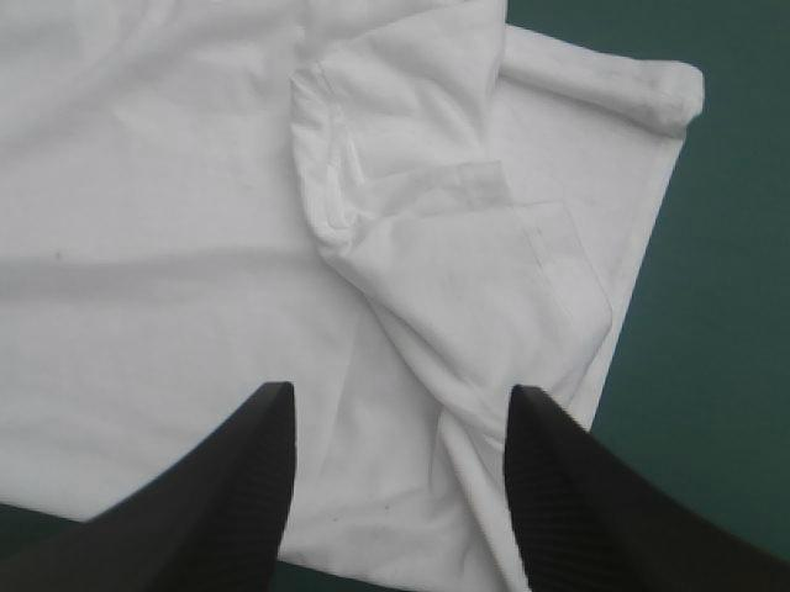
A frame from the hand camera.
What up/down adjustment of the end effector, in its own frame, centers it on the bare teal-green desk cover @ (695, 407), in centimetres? 10 cm down
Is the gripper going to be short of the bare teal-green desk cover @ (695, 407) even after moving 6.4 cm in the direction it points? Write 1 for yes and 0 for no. 1
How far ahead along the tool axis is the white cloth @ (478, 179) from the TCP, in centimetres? 20 cm
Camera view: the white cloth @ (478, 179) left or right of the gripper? right
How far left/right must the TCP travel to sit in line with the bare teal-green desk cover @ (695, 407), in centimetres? 14 cm to the right
